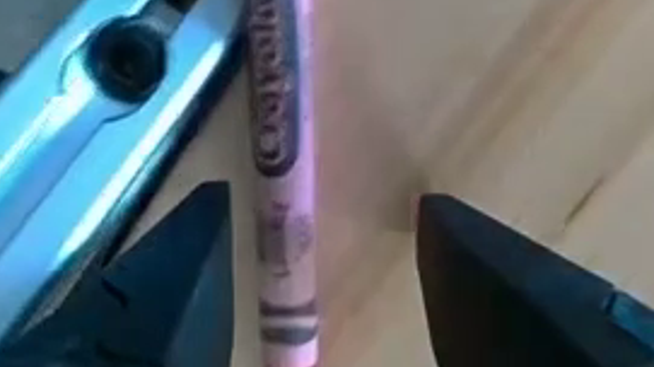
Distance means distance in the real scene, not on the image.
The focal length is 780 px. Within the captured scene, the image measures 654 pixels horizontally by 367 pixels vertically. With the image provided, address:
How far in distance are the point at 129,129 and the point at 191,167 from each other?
0.69 inches

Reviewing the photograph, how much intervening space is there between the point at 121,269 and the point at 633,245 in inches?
2.71

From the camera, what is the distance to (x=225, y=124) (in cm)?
10.7

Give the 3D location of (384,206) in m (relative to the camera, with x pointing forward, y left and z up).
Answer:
(0.111, -0.008, -0.003)

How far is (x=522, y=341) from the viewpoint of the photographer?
0.08 m

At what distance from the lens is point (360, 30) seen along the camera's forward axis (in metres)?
0.10

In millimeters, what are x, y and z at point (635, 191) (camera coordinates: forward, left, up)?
(107, -40, -1)

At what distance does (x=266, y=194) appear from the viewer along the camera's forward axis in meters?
0.10

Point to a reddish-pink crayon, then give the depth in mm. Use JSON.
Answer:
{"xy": [278, 138], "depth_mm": 99}

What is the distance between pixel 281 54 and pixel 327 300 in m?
0.04

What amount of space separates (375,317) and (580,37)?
0.159 feet

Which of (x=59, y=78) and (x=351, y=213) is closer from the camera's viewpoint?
(x=59, y=78)

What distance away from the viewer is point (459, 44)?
10.2cm

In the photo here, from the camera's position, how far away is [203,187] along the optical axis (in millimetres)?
103

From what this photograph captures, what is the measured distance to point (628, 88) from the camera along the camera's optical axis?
0.10 m

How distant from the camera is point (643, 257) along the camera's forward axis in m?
0.11

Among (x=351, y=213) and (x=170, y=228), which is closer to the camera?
(x=170, y=228)
